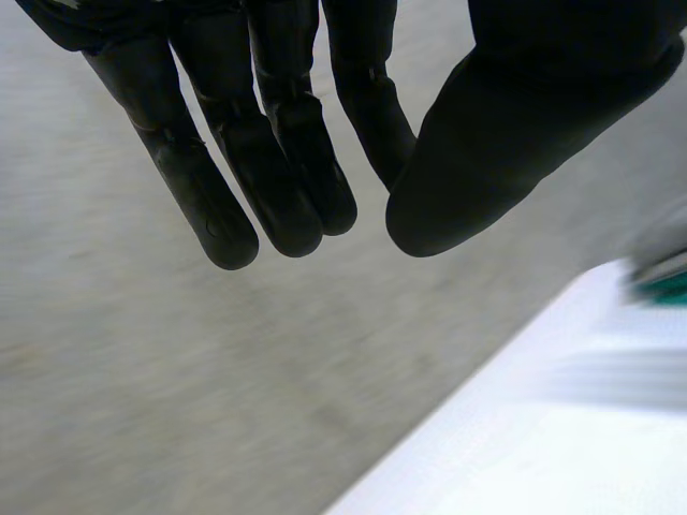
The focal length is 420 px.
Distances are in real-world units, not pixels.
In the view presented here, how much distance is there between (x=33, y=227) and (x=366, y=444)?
561 mm

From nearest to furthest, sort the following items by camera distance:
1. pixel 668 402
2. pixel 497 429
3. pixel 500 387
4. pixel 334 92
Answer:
1. pixel 668 402
2. pixel 497 429
3. pixel 500 387
4. pixel 334 92

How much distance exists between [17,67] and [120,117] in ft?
0.479

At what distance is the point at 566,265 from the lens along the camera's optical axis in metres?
0.866

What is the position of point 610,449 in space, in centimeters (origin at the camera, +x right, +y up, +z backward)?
(24.2, -17.1, -38.0)

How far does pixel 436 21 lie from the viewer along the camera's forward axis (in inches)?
35.49

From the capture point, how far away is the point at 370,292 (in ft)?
2.307

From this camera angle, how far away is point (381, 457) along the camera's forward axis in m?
0.645

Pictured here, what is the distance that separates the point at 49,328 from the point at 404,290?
51.8cm

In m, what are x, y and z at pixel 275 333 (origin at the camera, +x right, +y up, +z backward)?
(-0.104, -0.108, -0.635)

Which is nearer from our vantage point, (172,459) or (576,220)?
(172,459)

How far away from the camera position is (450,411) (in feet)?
2.146

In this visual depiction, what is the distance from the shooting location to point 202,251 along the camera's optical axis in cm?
62.5

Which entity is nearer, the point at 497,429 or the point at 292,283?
the point at 497,429

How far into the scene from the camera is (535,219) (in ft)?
2.842

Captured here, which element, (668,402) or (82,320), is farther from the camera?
(82,320)

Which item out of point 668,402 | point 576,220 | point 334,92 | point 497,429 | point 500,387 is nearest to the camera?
point 668,402

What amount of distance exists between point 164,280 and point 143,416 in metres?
0.184

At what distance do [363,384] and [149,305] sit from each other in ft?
1.110

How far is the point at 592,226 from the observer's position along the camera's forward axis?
916 millimetres

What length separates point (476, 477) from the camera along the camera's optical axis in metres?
0.459

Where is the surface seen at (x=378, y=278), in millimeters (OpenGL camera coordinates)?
(57, -29, -714)

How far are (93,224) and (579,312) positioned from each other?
2.498ft
